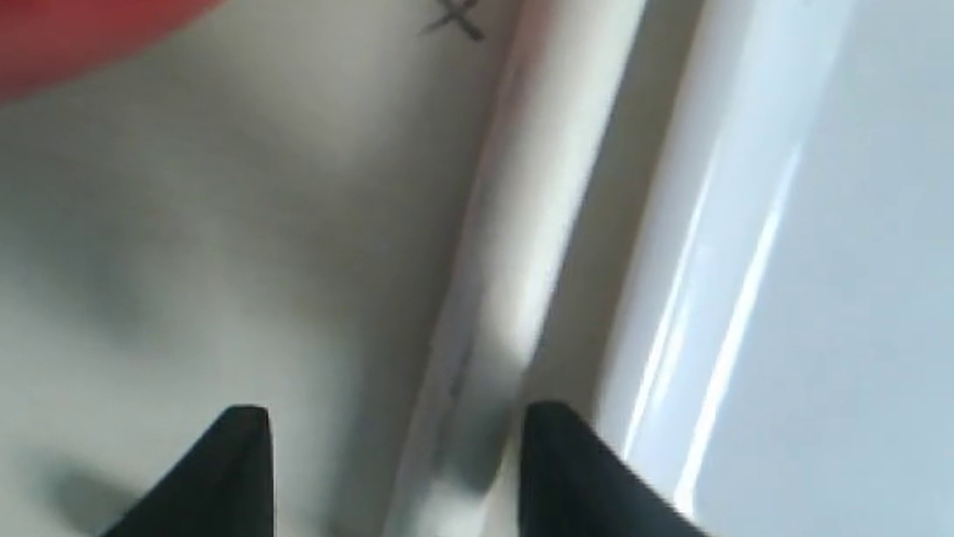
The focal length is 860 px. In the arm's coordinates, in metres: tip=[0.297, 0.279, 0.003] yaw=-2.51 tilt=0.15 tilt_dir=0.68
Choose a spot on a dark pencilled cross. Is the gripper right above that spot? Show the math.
Dark pencilled cross: pixel (453, 13)
Spot straight below the gripper: (414, 404)
Error right in the image ≈ 0.002 m
Error up in the image ≈ 0.059 m
Image right, in the arm's axes = (cos(yaw), sin(yaw)) = (cos(-2.51), sin(-2.51)) = (-0.807, -0.590)
Image up, in the arm's axes = (-sin(yaw), cos(yaw)) = (0.590, -0.807)
Move = error right × image right + error up × image up = 0.002 × (-0.807, -0.590) + 0.059 × (0.590, -0.807) = (0.033, -0.049) m
Target = tip + move = (0.297, 0.279) + (0.033, -0.049) = (0.330, 0.230) m
Length of the move = √(0.033² + (-0.049)²) = 0.059 m
Lined up (within 0.02 m)? 0.059 ≥ 0.02, so no
